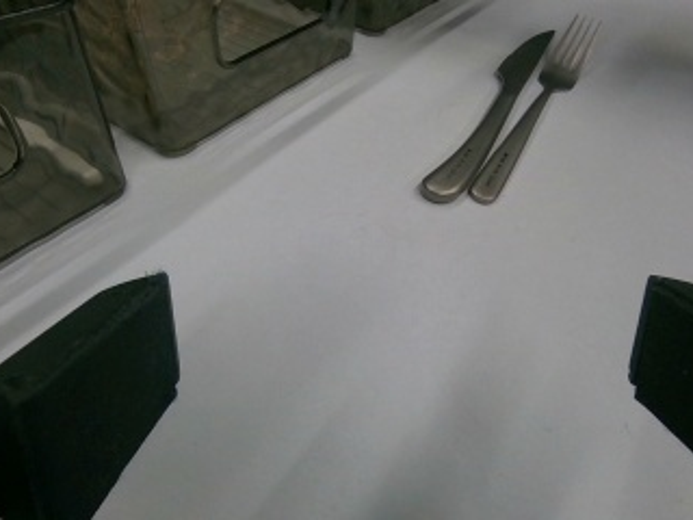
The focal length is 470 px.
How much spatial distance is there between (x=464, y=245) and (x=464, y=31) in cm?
21.8

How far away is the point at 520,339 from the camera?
0.173 metres

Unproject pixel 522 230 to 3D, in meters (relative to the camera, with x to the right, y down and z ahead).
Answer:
(0.080, -0.013, 0.210)

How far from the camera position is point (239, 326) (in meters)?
0.168

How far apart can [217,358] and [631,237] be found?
0.189m

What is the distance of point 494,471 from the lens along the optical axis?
14.1 cm

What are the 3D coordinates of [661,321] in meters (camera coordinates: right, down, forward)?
(0.052, 0.010, 0.075)

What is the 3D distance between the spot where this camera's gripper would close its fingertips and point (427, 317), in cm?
6.7

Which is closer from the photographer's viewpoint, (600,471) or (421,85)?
(600,471)

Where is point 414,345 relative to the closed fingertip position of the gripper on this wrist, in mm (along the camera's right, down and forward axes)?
(11, 23, 55)

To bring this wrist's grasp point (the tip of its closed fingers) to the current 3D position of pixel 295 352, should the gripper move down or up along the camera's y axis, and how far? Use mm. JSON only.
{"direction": "down", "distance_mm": 24}

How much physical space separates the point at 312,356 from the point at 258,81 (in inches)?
5.89

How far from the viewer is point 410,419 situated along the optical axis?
15.0 centimetres

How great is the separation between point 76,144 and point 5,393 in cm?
14.8

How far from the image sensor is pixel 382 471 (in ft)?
0.456

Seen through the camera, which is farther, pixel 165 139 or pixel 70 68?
pixel 165 139

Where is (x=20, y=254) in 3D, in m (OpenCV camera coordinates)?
(-0.122, -0.002, 0.179)

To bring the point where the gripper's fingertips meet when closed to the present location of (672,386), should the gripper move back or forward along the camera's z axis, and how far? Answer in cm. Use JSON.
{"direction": "back", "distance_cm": 3.9}

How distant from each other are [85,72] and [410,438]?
16.6 cm

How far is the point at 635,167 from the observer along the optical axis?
24.9 cm

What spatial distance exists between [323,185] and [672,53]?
1.027 feet

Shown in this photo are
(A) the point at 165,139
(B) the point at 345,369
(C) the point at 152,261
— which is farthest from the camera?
(A) the point at 165,139

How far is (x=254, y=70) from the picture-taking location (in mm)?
232

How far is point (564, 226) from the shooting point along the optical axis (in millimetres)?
214

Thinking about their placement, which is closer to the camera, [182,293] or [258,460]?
[258,460]

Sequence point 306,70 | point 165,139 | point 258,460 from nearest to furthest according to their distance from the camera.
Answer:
point 258,460 → point 165,139 → point 306,70

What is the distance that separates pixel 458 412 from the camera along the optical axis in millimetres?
153
